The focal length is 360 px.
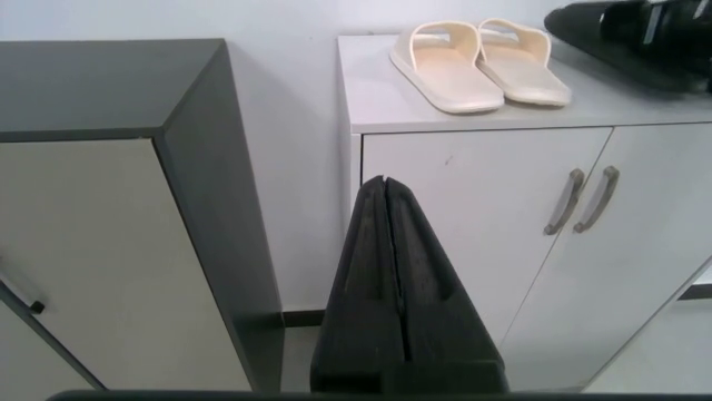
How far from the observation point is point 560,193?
0.429m

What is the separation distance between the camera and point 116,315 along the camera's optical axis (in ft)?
1.653

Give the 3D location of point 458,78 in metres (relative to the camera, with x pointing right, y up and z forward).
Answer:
(0.115, 0.143, 0.392)

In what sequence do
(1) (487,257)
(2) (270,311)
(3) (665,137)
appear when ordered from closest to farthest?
(3) (665,137), (1) (487,257), (2) (270,311)

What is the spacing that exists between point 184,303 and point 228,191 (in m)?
0.167

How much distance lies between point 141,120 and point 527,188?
0.415 meters

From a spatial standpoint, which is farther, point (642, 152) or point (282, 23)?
point (282, 23)

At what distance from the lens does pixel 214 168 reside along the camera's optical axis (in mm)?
469

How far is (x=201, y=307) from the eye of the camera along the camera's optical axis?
19.76 inches

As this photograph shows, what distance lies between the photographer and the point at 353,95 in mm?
391

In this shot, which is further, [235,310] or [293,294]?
[293,294]

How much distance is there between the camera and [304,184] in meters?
0.764

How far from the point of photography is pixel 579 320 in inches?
25.43

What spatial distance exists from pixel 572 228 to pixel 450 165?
0.732 feet

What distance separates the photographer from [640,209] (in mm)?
465

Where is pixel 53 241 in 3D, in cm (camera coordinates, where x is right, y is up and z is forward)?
(-34.4, -3.7, 40.5)

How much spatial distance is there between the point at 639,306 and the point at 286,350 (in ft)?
2.743

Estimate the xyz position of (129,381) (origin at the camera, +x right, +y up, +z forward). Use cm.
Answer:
(-40.4, -31.0, 63.9)

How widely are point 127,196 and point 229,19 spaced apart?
1.095 ft

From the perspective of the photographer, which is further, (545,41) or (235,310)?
(235,310)

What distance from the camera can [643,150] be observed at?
40.2cm

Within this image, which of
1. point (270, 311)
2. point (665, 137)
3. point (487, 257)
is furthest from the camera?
point (270, 311)

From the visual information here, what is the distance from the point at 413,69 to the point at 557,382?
0.834 meters
